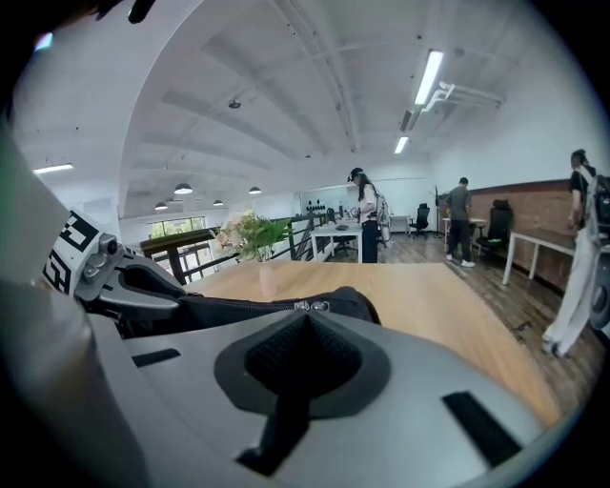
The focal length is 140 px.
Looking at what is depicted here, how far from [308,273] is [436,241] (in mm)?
4599

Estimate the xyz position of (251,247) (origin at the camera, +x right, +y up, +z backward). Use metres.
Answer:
(-0.167, -0.018, -0.420)

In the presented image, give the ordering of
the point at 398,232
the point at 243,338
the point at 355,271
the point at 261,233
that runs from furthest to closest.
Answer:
the point at 398,232 → the point at 355,271 → the point at 261,233 → the point at 243,338

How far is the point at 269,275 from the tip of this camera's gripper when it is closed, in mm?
402

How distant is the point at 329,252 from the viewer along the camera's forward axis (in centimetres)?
331.4

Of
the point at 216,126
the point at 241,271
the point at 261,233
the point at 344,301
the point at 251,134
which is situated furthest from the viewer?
the point at 251,134

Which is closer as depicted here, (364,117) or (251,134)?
(364,117)

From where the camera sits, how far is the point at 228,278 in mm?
677

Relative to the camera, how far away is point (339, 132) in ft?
12.34

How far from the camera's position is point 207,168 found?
435.5 cm

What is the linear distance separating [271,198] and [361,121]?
14.077 ft

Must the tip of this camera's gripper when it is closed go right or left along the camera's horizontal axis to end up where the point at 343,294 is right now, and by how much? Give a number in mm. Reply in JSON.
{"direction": "right", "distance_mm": 44}

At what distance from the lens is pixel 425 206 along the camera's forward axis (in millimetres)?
3948

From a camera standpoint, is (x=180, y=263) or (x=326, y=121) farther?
(x=326, y=121)

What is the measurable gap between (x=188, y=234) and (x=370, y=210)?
1.96 m

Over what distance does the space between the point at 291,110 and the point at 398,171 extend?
4148 mm

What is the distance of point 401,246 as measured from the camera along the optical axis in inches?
136.02

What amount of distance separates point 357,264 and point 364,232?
4.345 feet

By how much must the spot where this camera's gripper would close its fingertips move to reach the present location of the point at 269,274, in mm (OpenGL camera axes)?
(-122, -60, -378)

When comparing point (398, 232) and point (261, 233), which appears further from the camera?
point (398, 232)

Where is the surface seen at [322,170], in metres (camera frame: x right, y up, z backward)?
(0.650, 2.856, -5.399)

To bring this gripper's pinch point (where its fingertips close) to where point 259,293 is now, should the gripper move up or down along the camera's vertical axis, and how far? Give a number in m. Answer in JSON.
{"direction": "down", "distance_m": 0.144}

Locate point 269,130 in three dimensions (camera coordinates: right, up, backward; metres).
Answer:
(-1.054, 3.166, -3.428)

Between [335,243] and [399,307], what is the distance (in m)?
3.23

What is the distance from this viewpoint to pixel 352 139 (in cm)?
399.0

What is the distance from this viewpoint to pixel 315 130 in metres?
3.61

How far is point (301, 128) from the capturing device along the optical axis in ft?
11.01
